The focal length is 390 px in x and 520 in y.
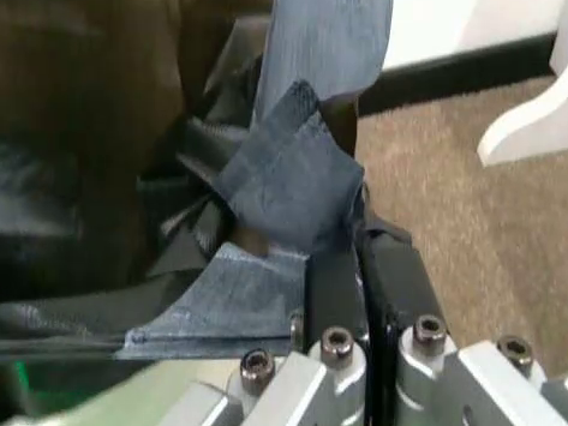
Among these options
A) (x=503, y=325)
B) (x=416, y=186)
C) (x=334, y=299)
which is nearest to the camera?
(x=334, y=299)

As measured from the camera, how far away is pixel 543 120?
454mm

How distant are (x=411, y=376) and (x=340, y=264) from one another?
3.4cm

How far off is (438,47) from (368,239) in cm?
47.5

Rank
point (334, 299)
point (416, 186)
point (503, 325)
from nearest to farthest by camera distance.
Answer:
point (334, 299)
point (503, 325)
point (416, 186)

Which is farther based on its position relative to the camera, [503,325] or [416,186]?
[416,186]

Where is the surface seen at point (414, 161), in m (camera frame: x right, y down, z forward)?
(0.175, -0.052, 0.512)

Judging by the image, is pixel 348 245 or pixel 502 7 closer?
pixel 348 245

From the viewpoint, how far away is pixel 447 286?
41.5 centimetres

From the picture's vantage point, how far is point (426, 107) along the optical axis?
1.828ft

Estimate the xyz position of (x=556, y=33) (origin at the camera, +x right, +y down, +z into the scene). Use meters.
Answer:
(0.377, -0.188, 0.516)

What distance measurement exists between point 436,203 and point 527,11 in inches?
9.25

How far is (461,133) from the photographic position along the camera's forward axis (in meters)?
0.523

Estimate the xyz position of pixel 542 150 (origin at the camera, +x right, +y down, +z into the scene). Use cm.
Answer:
(33.0, -6.0, 47.5)

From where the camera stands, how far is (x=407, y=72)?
1.771 ft

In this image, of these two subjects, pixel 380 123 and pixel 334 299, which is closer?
pixel 334 299

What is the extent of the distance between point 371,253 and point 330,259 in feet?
0.040

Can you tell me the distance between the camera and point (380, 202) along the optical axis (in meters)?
0.491

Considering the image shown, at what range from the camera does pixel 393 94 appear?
0.553 meters

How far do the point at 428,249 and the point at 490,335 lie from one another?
0.099 m

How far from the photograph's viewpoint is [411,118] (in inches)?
21.75

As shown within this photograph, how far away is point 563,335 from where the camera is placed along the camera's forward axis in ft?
1.190

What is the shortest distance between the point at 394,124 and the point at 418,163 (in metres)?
0.066
